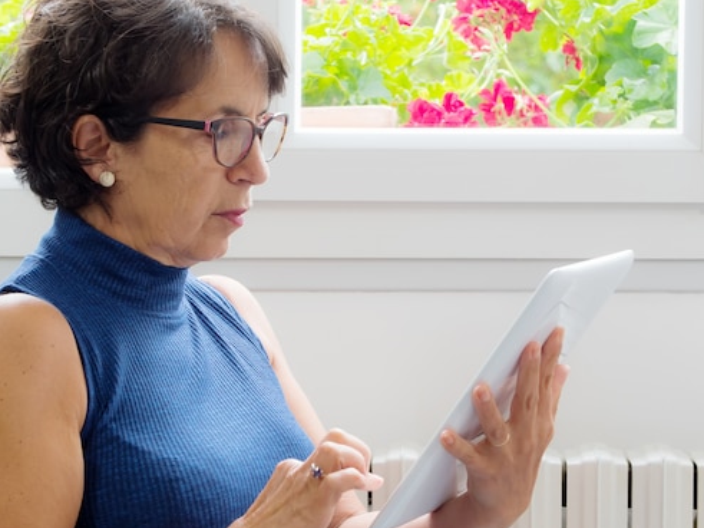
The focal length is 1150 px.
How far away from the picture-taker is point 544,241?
1898mm

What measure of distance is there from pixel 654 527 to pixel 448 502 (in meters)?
0.60

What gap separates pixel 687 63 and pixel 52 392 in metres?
1.27

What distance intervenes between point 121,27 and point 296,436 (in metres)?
0.51

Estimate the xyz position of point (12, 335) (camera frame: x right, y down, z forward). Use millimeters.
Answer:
(-321, 67, 1087)

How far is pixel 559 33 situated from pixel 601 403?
2.15ft

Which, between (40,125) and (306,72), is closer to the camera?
(40,125)

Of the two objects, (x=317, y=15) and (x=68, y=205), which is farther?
(x=317, y=15)

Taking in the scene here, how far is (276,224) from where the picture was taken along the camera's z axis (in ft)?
6.28

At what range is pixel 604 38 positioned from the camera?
2030 millimetres

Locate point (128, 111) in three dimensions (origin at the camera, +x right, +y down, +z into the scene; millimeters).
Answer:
(-230, -157, 1184)

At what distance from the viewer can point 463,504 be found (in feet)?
4.26

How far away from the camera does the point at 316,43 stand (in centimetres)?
203

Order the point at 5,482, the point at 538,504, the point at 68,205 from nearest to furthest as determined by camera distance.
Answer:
the point at 5,482 → the point at 68,205 → the point at 538,504

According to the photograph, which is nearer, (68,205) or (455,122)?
(68,205)

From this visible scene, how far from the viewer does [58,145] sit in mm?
1200

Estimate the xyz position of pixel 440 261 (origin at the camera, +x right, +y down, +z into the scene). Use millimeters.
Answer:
(148, -4, 1917)

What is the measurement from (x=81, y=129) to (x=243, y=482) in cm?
41

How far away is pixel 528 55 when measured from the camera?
2050 mm

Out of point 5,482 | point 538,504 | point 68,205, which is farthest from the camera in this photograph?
point 538,504

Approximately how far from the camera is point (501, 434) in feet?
3.88

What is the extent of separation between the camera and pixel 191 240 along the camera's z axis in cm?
124

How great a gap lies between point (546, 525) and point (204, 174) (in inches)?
34.9
